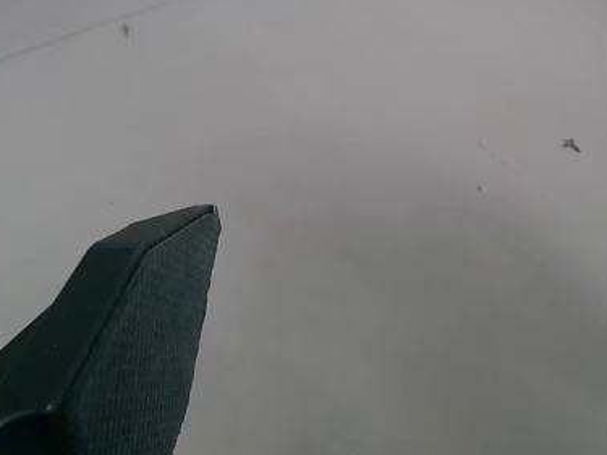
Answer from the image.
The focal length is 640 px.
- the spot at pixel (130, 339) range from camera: 7.1 cm
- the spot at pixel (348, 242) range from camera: 21.4 cm
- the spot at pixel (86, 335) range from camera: 6.6 cm
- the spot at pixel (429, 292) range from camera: 19.7 cm
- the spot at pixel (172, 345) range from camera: 8.3 cm
